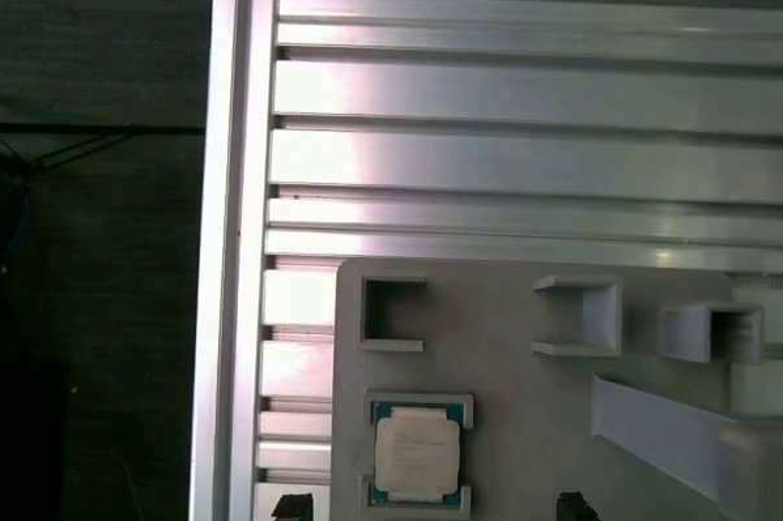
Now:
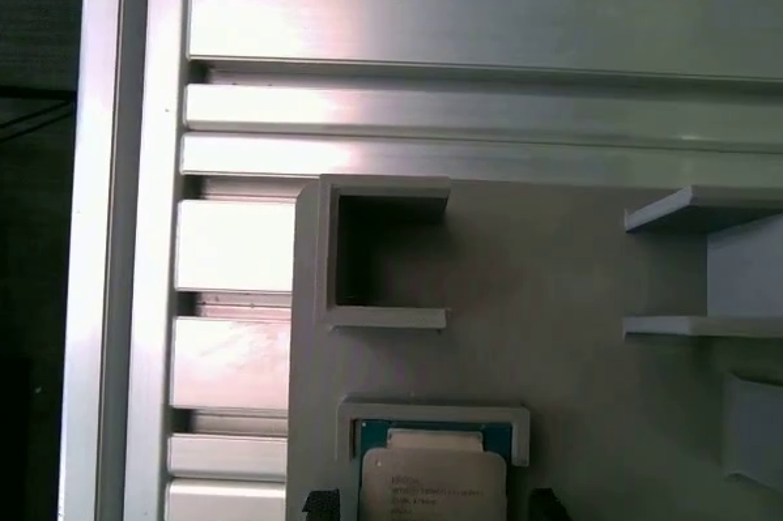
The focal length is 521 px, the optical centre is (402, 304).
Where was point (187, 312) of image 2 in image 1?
[268, 338]
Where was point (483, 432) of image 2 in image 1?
[447, 409]
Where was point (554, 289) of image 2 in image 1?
[491, 325]
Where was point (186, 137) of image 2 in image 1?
[268, 231]
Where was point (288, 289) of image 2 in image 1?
[331, 324]
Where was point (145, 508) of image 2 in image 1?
[245, 458]
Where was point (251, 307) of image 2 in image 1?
[307, 334]
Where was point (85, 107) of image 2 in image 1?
[207, 213]
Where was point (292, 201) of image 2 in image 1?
[334, 270]
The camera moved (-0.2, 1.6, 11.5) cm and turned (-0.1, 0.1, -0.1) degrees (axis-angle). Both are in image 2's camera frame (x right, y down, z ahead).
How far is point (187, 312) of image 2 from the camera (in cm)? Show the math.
Same point in image 1: (268, 338)
Lens distortion: small
Without the rotation = (268, 338) rotated by (0.1, -0.1, 0.1) degrees = (267, 337)
Disparity in x = 267 - 187 = 80 px
Pixels from centre = 267 - 402 = -135 px
Depth = (focal length · move right - pixels from centre · move ahead) / disparity = (521 · (-0.2) - (-135) · 11.5) / 80 = (-104.2 - (-1552.5)) / 80 = 1448.3 / 80 = 18.1 cm
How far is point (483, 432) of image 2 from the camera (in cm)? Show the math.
Same point in image 1: (447, 409)
Lens distortion: small
Without the rotation = (447, 409) rotated by (0.1, -0.1, 0.1) degrees = (446, 408)
Disparity in x = 446 - 483 = -37 px
Pixels from centre = 446 - 402 = 44 px
Depth = (focal length · move right - pixels from centre · move ahead) / disparity = (521 · (-0.2) - 44 · 11.5) / (-37) = (-104.2 - 506) / (-37) = -610.2 / (-37) = 16.5 cm
